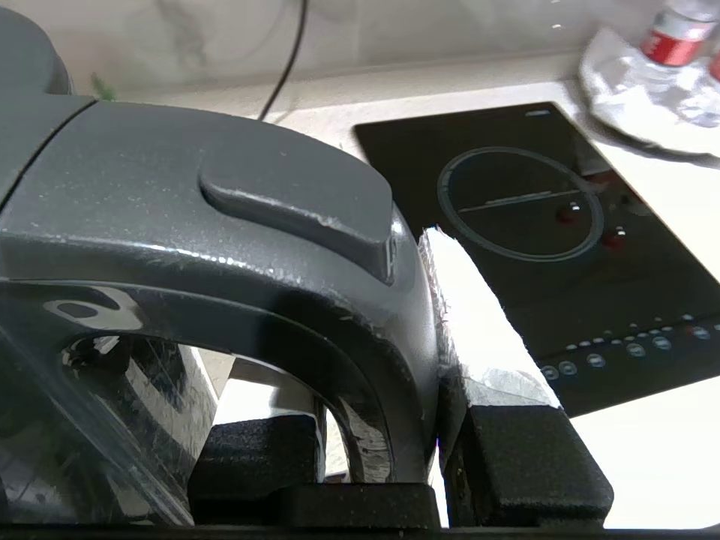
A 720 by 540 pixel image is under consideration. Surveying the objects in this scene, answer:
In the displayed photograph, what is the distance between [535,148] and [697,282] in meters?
0.247

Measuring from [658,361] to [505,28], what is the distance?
18.72 inches

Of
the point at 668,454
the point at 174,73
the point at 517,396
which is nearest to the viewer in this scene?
the point at 517,396

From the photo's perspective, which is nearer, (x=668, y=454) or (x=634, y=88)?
(x=668, y=454)

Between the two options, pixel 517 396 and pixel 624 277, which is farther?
pixel 624 277

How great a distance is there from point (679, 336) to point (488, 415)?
0.505m

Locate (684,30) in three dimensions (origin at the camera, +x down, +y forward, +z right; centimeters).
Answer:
(-29.0, 62.0, 39.1)

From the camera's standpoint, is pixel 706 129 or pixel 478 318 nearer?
pixel 478 318

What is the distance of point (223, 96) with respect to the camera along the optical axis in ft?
2.020

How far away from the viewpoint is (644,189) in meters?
0.639

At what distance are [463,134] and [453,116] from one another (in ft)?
0.133

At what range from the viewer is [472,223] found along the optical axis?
0.562 m

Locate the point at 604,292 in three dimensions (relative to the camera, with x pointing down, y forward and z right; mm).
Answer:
(24, 515, 248)

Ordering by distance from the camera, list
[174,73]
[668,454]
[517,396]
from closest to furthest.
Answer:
[517,396], [668,454], [174,73]

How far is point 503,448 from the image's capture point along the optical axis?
0.237 ft

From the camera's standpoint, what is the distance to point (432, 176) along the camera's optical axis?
607 millimetres

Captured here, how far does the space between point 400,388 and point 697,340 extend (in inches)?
20.50

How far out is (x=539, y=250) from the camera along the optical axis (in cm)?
54.4

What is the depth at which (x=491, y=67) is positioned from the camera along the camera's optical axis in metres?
0.726

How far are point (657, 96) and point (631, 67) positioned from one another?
0.054 m

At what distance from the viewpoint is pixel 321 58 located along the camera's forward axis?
62.6cm

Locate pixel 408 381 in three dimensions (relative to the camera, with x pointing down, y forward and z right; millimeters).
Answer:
(18, 78, 7)

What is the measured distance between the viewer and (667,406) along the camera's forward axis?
17.47 inches
